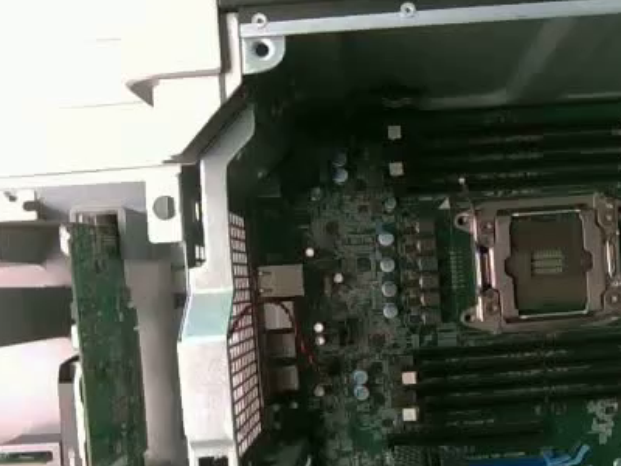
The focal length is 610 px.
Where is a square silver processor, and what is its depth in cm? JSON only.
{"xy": [547, 263], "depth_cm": 35.3}
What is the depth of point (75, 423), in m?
0.29
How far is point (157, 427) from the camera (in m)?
0.36
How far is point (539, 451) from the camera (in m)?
0.36
